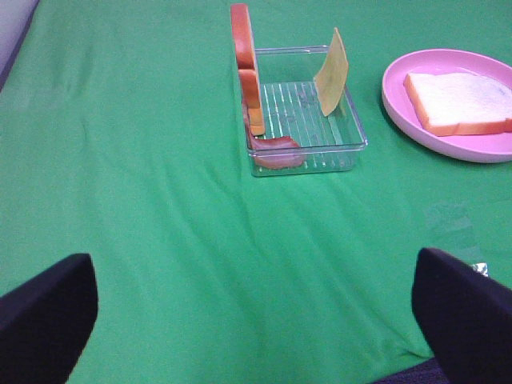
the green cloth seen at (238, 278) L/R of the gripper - Left.
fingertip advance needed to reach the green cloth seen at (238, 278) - 0.22 metres.
